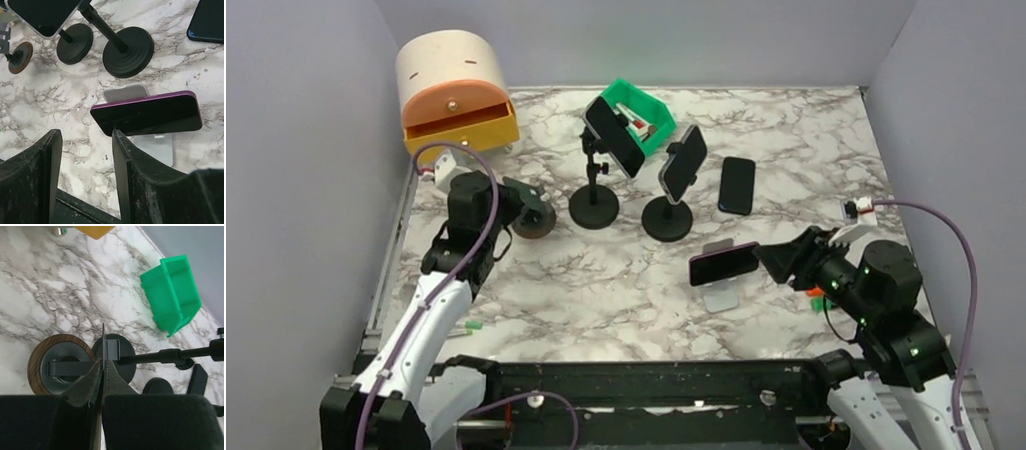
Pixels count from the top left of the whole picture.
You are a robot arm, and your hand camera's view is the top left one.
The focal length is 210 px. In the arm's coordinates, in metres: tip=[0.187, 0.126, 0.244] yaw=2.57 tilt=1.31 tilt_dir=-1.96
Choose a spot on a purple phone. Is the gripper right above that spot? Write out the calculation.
Purple phone: pixel (148, 113)
Where the gripper would land: (174, 164)
Gap right in the image ~ -0.002 m
Gap up in the image ~ 0.058 m
Image right, in the arm's axes = (cos(yaw), sin(yaw)) = (cos(2.57), sin(2.57)) = (-0.841, 0.541)
Image up, in the arm's axes = (-sin(yaw), cos(yaw)) = (-0.541, -0.841)
Move = gap right * image right + gap up * image up = -0.002 * (-0.841, 0.541) + 0.058 * (-0.541, -0.841) = (-0.030, -0.050) m
New position = tip + move = (0.187, 0.126) + (-0.030, -0.050) = (0.157, 0.076) m
Length of the move = sqrt((-0.030)**2 + (-0.050)**2) = 0.058 m
Lined up (within 0.02 m)? 0.058 >= 0.02, so no
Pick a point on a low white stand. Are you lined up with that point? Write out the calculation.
Low white stand: pixel (148, 147)
Where the gripper would land: (174, 164)
Gap right in the image ~ -0.038 m
Gap up in the image ~ 0.031 m
Image right, in the arm's axes = (cos(yaw), sin(yaw)) = (cos(2.57), sin(2.57)) = (-0.841, 0.541)
Image up, in the arm's axes = (-sin(yaw), cos(yaw)) = (-0.541, -0.841)
Move = gap right * image right + gap up * image up = -0.038 * (-0.841, 0.541) + 0.031 * (-0.541, -0.841) = (0.015, -0.047) m
New position = tip + move = (0.187, 0.126) + (0.015, -0.047) = (0.202, 0.079) m
Length of the move = sqrt(0.015**2 + (-0.047)**2) = 0.049 m
Lined up (within 0.02 m)? 0.049 >= 0.02, so no
